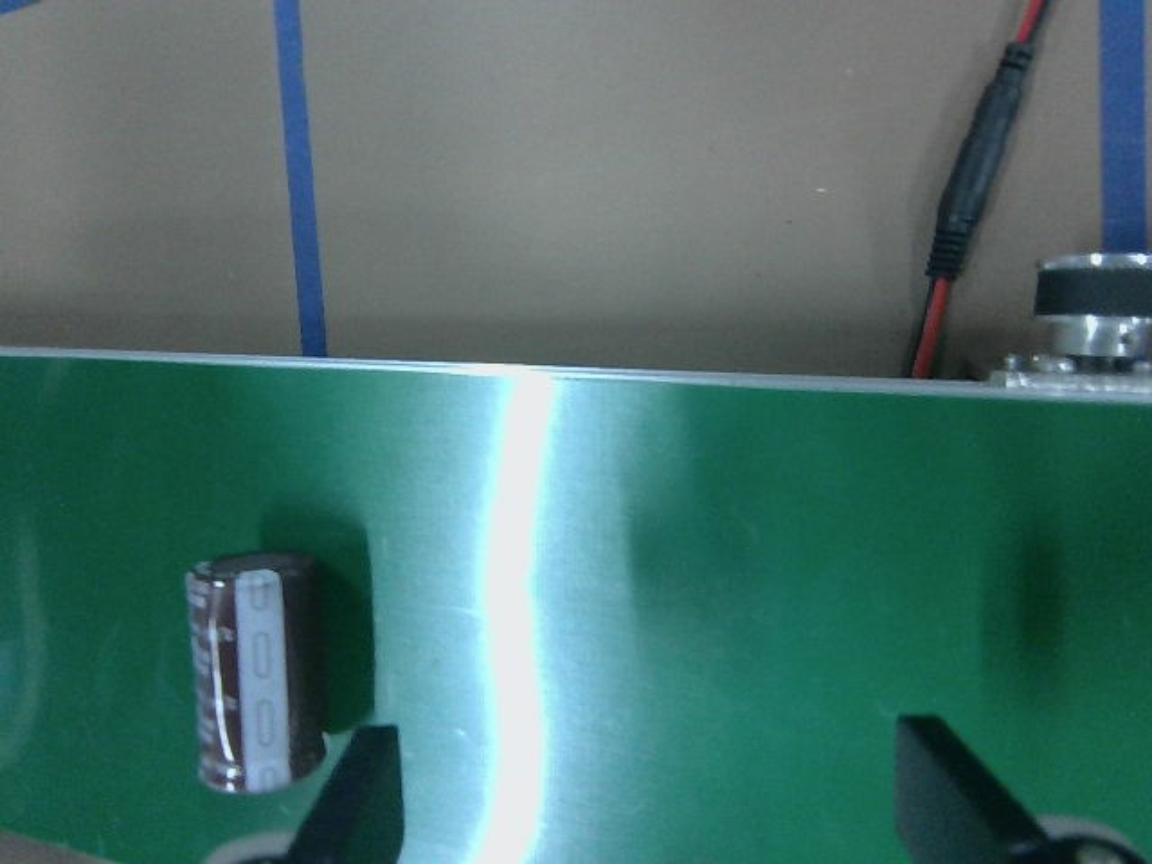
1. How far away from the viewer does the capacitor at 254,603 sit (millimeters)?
198
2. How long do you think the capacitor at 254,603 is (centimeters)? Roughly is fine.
6
